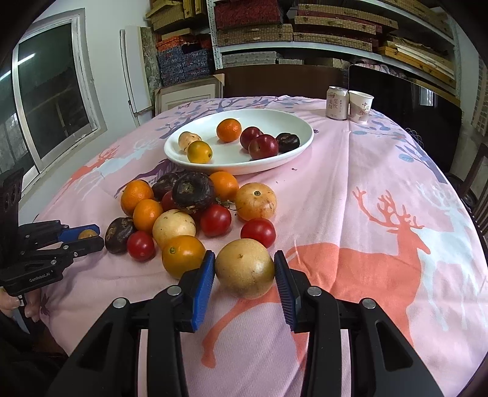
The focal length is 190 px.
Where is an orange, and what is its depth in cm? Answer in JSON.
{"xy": [229, 130], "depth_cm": 30.7}
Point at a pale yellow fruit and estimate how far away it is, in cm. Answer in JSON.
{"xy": [244, 266], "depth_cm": 10.3}
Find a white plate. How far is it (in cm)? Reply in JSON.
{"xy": [229, 157], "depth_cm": 28.6}
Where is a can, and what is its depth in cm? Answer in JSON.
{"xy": [338, 97], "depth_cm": 38.7}
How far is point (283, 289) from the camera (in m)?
0.09
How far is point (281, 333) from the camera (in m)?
0.11
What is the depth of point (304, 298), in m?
0.07
